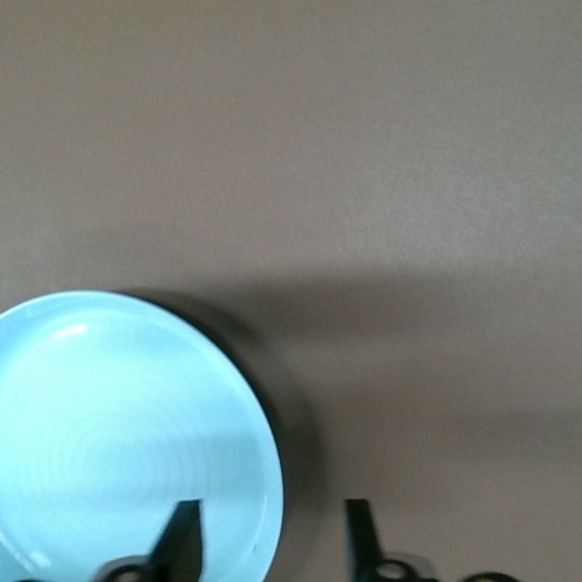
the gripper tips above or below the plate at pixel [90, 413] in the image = below
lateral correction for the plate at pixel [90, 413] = left
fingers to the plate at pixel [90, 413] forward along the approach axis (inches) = 4.1
